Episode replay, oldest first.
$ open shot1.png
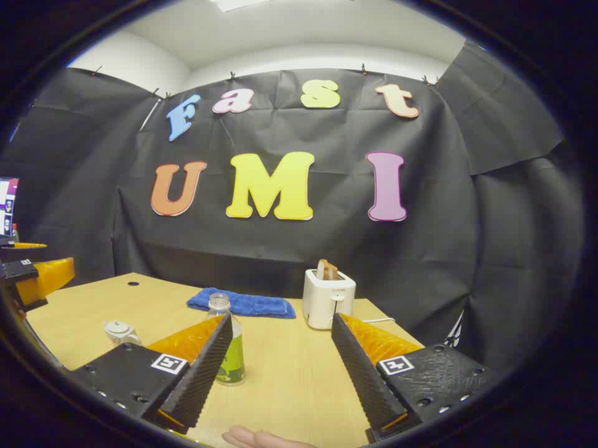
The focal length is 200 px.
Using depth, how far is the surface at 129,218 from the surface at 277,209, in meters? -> ~0.873 m.
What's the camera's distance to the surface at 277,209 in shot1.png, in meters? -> ~0.780 m.
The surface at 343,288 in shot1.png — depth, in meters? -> ~0.488 m.
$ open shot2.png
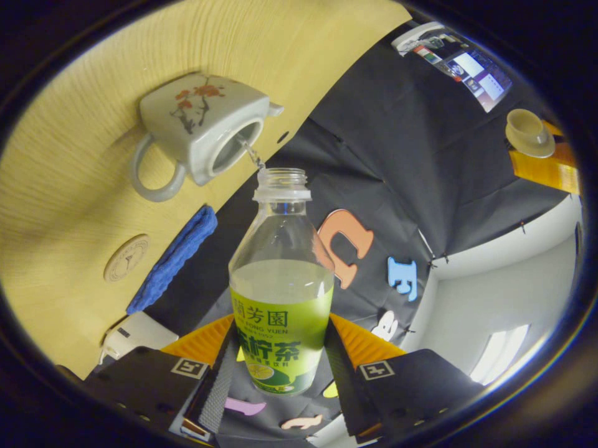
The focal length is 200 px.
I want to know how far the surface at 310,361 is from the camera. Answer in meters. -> ~0.102 m.
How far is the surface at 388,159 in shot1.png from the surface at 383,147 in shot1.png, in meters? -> ~0.076 m.
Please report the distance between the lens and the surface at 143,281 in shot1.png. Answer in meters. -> ~0.699 m.
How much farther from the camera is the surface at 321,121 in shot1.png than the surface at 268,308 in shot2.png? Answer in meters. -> 0.728 m.
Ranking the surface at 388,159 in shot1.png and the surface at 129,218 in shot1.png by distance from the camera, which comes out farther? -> The surface at 129,218 in shot1.png.
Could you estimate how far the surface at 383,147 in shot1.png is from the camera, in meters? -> ~0.730 m.
